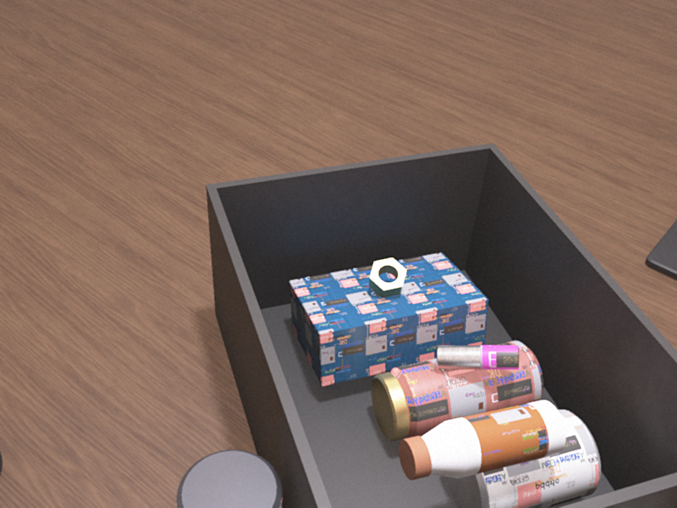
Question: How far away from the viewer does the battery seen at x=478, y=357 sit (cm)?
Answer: 66.9

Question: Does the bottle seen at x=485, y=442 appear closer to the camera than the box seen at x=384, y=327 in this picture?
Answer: yep

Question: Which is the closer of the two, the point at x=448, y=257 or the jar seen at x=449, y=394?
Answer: jar seen at x=449, y=394

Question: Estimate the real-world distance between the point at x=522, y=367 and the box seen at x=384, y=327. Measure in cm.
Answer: 13.1

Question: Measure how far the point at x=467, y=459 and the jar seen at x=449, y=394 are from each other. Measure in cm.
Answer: 11.8

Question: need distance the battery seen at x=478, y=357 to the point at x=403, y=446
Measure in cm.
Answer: 13.1

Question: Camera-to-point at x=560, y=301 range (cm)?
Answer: 71.0

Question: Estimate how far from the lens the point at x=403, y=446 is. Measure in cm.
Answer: 57.4

